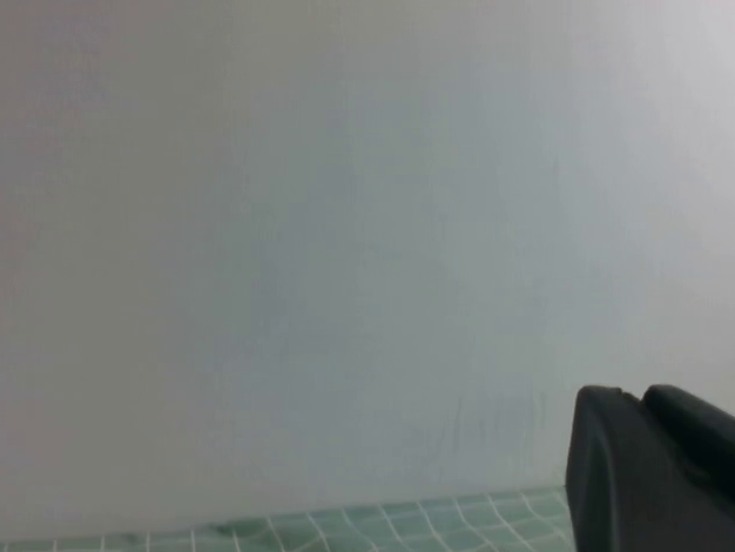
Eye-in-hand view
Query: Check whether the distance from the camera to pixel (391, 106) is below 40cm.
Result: no
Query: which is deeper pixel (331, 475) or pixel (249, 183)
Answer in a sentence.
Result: In this photo, of pixel (331, 475) and pixel (249, 183), the more distant one is pixel (331, 475).
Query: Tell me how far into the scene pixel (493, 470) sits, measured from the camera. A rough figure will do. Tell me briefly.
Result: The depth at pixel (493, 470) is 90cm.
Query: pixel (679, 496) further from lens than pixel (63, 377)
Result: no
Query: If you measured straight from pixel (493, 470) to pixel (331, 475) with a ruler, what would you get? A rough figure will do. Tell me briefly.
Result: Pixel (331, 475) lies at a distance from pixel (493, 470) of about 21cm.
